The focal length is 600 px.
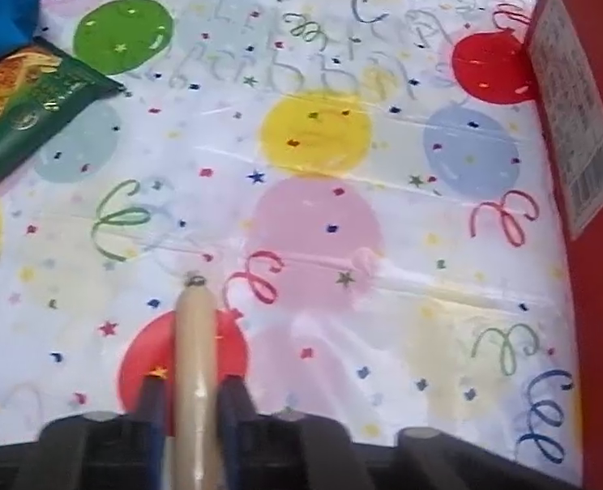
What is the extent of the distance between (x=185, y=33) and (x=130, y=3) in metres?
0.037

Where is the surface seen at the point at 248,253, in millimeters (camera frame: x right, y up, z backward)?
(-17, -3, -197)

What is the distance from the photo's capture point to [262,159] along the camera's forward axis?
21.7 cm

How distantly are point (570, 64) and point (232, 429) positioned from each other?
0.191 metres

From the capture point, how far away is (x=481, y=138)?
0.765ft

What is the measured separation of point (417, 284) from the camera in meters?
0.197

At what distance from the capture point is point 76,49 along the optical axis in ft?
0.798

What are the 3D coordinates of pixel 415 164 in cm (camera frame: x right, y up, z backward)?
(4.3, 3.0, -22.3)

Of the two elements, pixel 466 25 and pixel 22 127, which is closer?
pixel 22 127

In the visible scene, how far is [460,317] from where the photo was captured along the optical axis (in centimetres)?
19.2

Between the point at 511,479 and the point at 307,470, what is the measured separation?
3.0 cm

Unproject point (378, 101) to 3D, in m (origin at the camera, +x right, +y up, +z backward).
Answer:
(0.032, 0.057, -0.238)

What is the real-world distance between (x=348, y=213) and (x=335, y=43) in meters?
0.090

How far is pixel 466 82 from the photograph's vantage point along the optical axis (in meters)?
0.250

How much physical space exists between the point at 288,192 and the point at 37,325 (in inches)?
3.77

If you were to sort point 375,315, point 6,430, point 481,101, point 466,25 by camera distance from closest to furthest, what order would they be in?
point 6,430
point 375,315
point 481,101
point 466,25

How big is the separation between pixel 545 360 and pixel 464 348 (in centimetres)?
3.0

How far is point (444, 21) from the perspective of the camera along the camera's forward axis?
0.891ft

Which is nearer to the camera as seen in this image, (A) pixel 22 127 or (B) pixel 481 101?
(A) pixel 22 127

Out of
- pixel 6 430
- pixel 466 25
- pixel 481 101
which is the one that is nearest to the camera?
pixel 6 430

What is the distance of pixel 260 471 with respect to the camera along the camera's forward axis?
0.094 m

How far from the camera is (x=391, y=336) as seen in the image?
0.612 feet

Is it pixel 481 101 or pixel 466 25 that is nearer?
pixel 481 101
